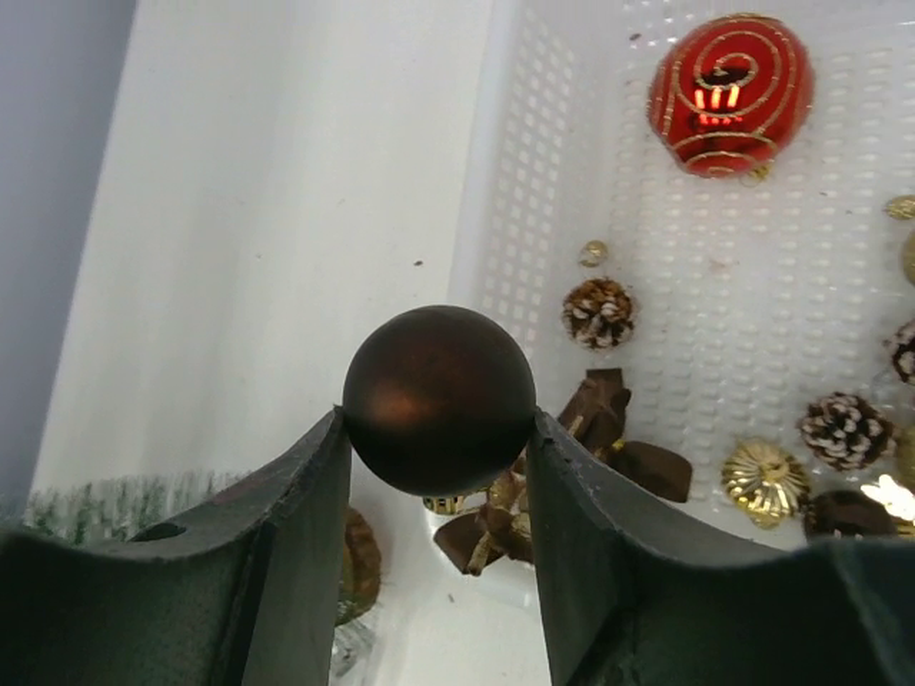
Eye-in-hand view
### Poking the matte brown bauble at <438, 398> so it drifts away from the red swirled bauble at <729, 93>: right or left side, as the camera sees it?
right

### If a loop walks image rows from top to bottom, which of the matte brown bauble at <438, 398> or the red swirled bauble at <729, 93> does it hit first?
the red swirled bauble

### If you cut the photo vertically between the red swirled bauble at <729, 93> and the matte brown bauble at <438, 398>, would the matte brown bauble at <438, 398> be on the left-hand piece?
yes

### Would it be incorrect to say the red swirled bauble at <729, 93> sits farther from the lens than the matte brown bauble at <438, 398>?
no

